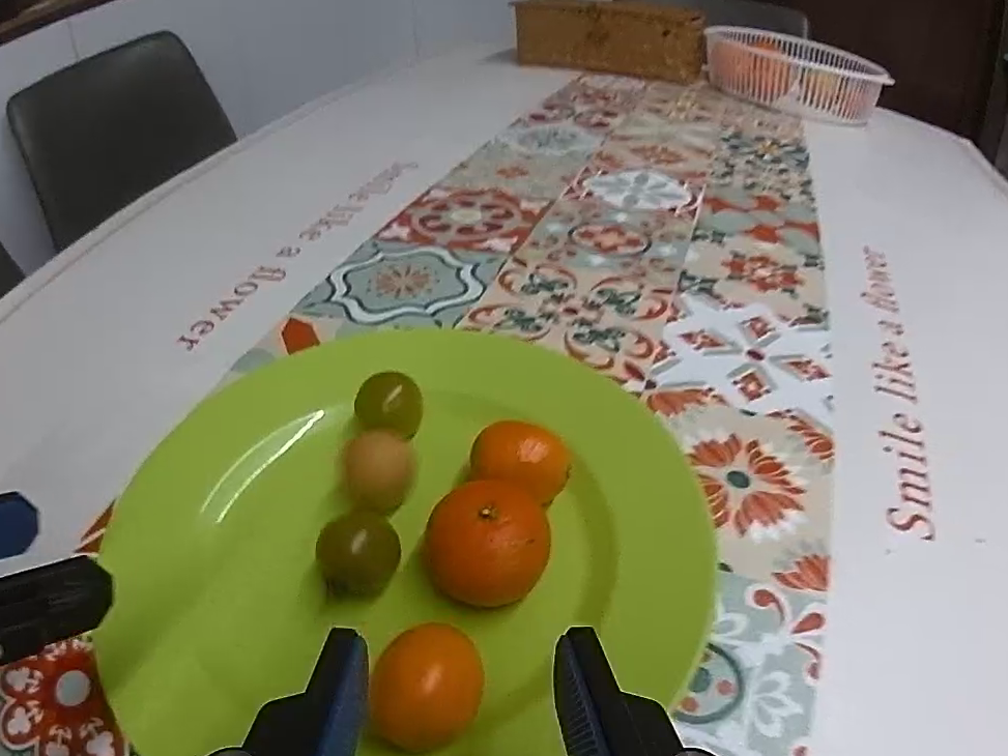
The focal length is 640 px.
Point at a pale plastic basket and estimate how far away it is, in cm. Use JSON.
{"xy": [776, 70], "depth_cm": 58.1}
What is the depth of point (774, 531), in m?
0.224
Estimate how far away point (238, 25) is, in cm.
103.3
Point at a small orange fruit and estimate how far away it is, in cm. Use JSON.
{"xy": [523, 454], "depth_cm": 21.6}
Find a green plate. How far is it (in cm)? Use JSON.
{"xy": [219, 621], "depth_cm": 20.7}
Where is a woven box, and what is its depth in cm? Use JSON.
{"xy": [557, 33], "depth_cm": 71.5}
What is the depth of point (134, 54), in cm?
80.0
